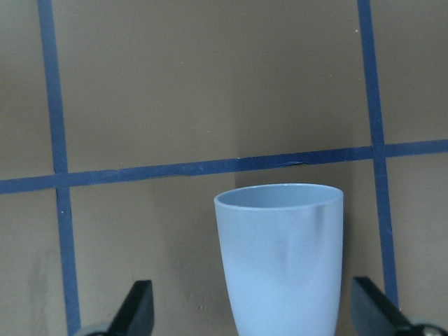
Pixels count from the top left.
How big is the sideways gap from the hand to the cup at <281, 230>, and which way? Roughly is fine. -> 2 cm right
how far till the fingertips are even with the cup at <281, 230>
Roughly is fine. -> 2 cm
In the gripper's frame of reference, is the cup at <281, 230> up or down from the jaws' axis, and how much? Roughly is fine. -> 2 cm up
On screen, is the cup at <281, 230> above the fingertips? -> yes
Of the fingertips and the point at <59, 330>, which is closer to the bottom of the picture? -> the point at <59, 330>
